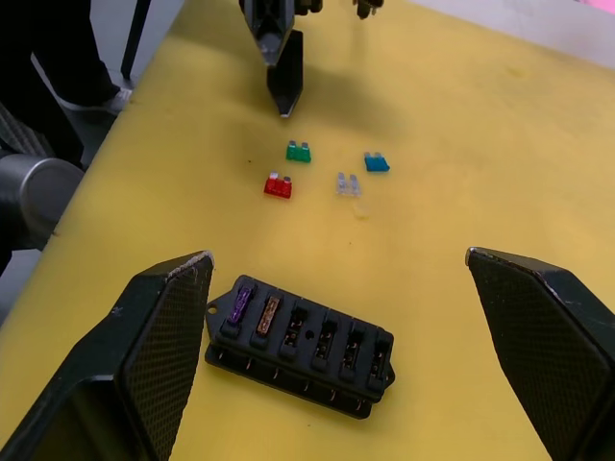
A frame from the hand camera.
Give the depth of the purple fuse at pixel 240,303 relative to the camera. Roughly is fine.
0.18 meters
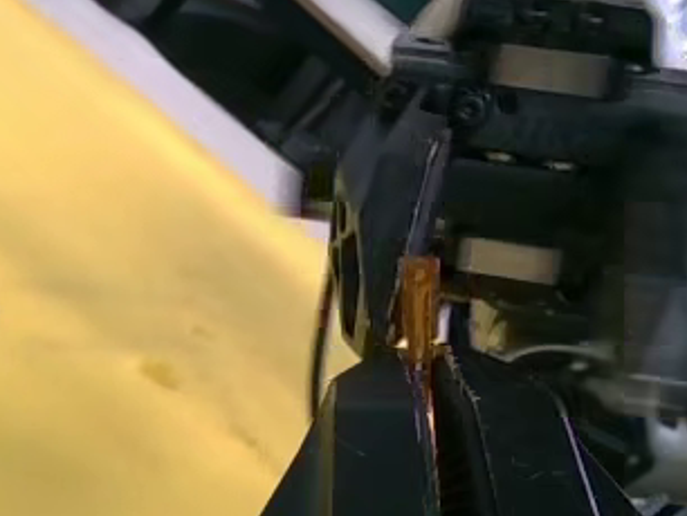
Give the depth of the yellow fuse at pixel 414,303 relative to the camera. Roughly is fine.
0.10 meters
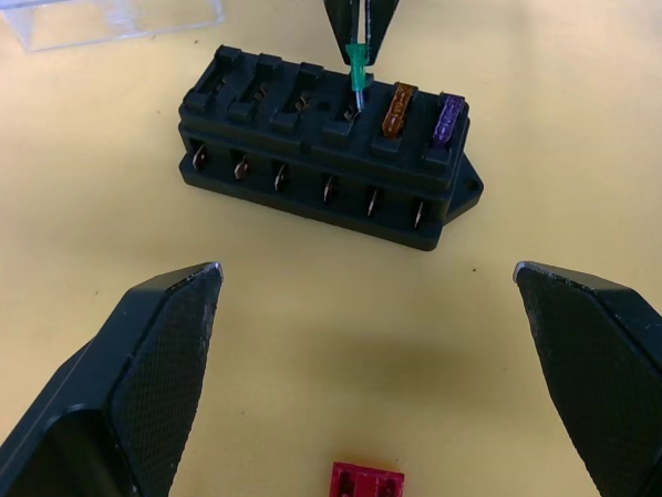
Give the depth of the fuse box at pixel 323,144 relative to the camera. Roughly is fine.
0.13 meters
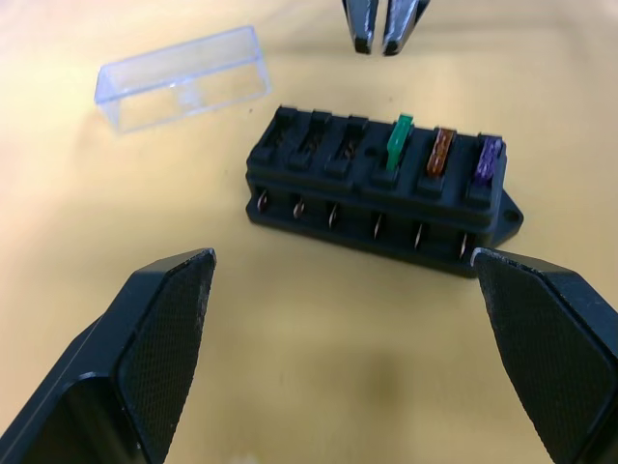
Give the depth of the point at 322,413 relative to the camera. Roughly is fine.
0.12 meters
